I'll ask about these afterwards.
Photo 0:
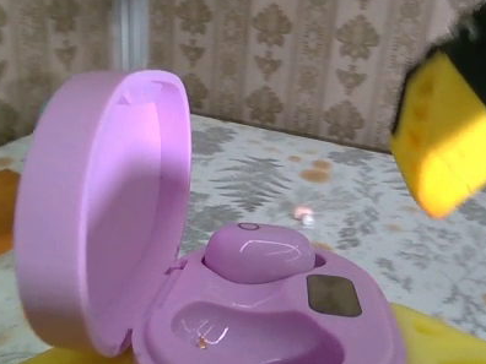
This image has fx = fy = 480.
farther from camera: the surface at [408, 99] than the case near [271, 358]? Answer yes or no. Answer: Yes
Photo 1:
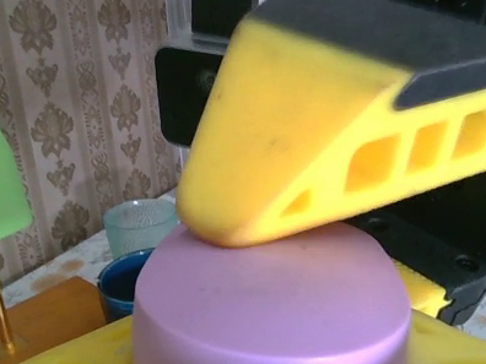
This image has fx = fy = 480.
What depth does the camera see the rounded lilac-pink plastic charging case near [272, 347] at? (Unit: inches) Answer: 2.2
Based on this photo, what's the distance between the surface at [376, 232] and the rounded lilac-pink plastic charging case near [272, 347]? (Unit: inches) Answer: 3.7
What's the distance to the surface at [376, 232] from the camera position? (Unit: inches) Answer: 5.5
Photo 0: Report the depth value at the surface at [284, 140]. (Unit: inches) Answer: 29.3
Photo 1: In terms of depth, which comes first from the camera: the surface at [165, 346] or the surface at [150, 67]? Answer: surface at [165, 346]
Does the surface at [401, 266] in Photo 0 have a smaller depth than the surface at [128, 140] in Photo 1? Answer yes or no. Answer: Yes
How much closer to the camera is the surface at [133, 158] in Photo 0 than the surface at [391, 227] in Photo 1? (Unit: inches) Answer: 2.2
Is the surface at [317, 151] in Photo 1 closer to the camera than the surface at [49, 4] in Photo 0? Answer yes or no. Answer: Yes
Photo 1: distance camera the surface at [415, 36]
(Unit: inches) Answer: 3.1
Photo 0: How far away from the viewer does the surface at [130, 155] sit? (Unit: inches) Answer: 3.3
